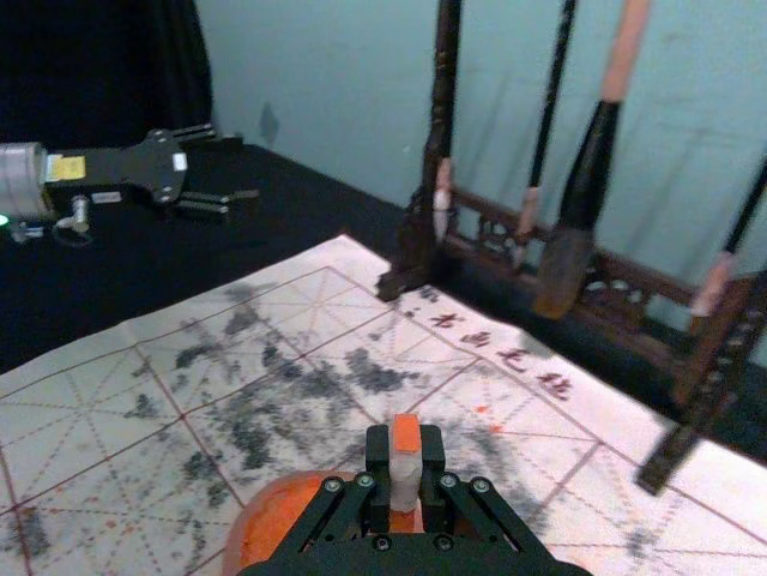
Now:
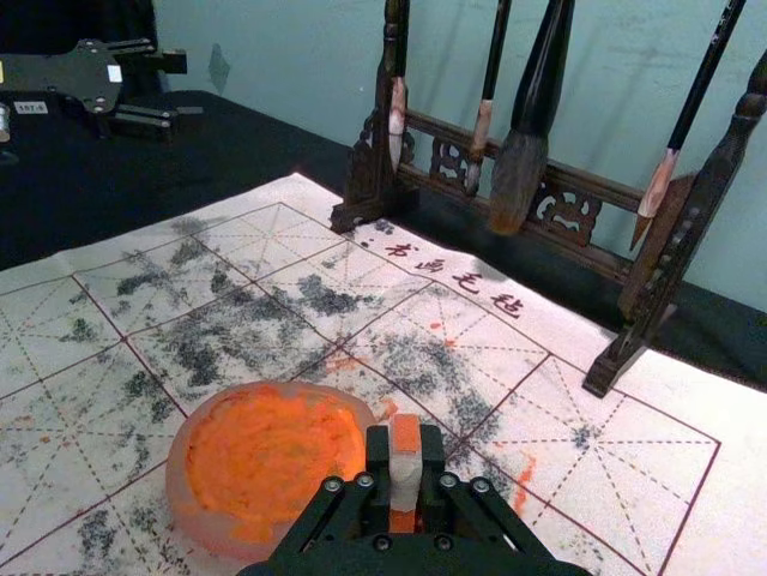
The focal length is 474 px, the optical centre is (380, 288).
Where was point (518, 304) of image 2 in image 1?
[565, 384]
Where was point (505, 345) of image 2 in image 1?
[552, 431]
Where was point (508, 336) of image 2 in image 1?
[556, 422]
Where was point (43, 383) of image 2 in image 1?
[109, 462]
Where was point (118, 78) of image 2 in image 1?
[182, 166]
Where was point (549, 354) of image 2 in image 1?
[599, 443]
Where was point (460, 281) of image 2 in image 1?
[506, 358]
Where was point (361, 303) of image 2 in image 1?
[407, 380]
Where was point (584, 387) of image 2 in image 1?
[636, 482]
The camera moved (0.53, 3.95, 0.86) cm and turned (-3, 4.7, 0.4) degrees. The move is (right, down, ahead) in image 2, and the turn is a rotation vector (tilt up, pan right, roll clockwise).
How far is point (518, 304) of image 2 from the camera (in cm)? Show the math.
Match in image 1: (565, 384)
Lens distortion: small
Corrected for the turn = (565, 384) rotated by (3, -4.7, -0.4) degrees = (521, 355)
Disparity in y = 355 - 304 = 51 px
Pixels from centre = 355 - 288 = 67 px
Depth = (focal length × move down - pixels from centre × move ahead) / disparity = (474 × 3.95 - 67 × 0.86) / 51 = (1872.3 - 57.62) / 51 = 1814.68 / 51 = 35.6 cm
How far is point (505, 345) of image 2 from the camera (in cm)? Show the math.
Match in image 1: (552, 431)
Lens distortion: small
Corrected for the turn = (552, 431) rotated by (3, -4.7, -0.4) degrees = (508, 400)
Disparity in y = 400 - 345 = 55 px
Pixels from centre = 400 - 288 = 112 px
Depth = (focal length × move down - pixels from centre × move ahead) / disparity = (474 × 3.95 - 112 × 0.86) / 55 = (1872.3 - 96.32) / 55 = 1775.98 / 55 = 32.3 cm
